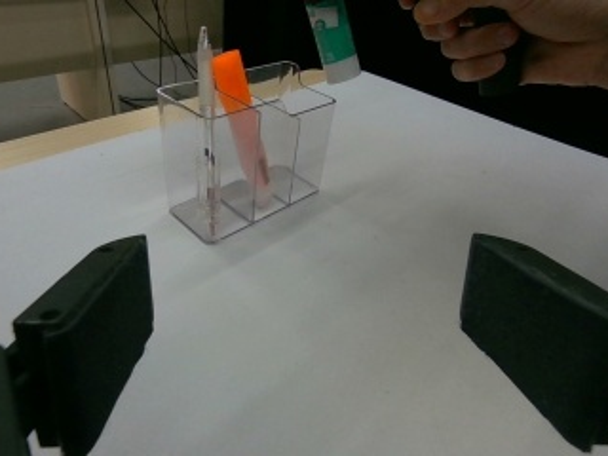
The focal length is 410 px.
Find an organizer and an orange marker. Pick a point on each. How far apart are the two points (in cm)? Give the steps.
Organizer: pixel (282, 122), depth ≈ 29.1 cm
Orange marker: pixel (227, 63), depth ≈ 29.3 cm
Offset across the image ≈ 5.8 cm
Depth offset = 29.3 - 29.1 = 0.2 cm
Total distance = sqrt(offset across the image^2 + depth offset^2) = sqrt(5.8^2 + 0.2^2) = 5.8 cm
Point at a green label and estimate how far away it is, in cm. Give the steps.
Pixel: (329, 37)
Edge pixels: (314, 35), (349, 25)
Apparent span = sqrt((349 - 314)^2 + (35 - 25)^2) = 36 px
Real span ≈ 2.4 cm
Distance = focal length * real span / apparent span = 410 * 2.4 / 36 = 27.3 cm
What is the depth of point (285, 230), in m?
0.332
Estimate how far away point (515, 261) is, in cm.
8.5
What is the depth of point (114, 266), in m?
0.082
